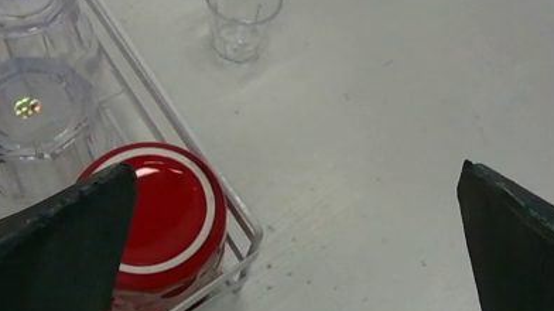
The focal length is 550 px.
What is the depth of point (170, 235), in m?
0.28
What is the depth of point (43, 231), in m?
0.10
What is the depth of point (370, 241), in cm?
43.8
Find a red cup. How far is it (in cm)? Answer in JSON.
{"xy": [177, 235], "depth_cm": 28.1}
